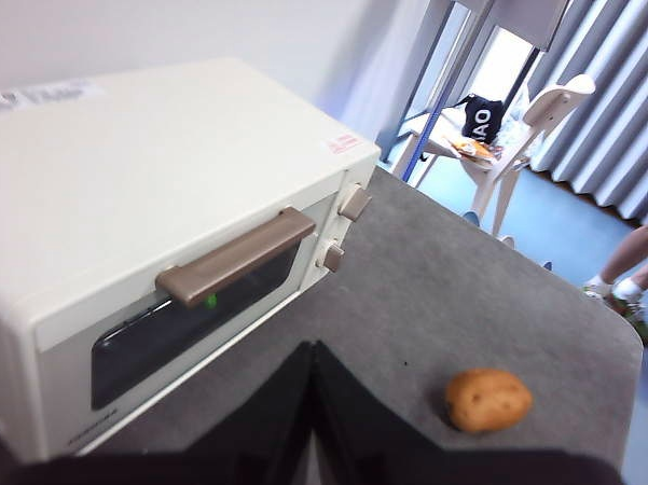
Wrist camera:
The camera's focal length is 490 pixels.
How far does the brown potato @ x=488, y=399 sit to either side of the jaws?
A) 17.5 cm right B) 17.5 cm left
A)
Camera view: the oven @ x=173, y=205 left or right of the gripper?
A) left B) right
A)
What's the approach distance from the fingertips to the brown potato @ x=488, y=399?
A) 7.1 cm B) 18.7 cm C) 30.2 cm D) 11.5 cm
C)
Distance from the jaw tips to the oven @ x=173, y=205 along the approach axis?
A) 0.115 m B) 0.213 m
B)
